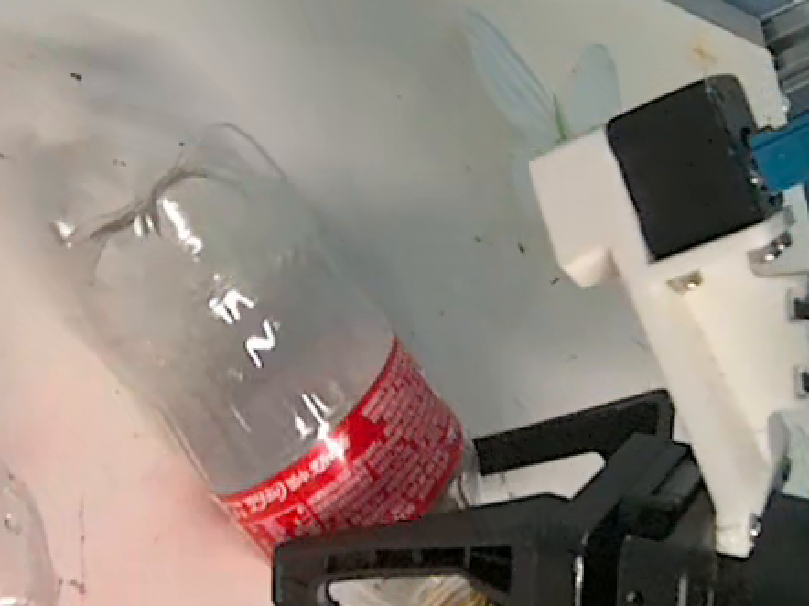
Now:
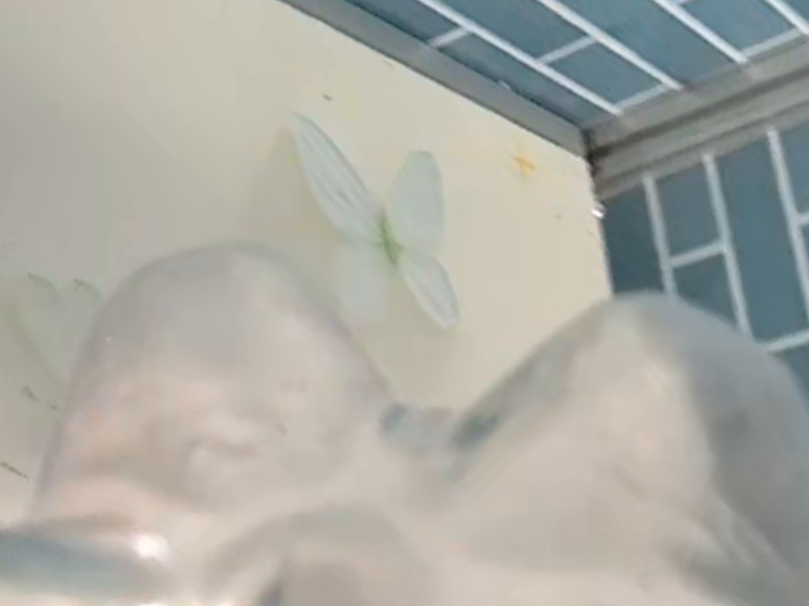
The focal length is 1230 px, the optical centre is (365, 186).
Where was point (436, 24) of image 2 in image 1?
out of view
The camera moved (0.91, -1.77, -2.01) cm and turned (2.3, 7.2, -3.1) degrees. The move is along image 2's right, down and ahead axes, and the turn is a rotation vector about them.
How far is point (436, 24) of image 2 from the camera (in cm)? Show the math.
In image 1: out of view, so can't triangulate
Depth by eye ≈ 64.5 cm
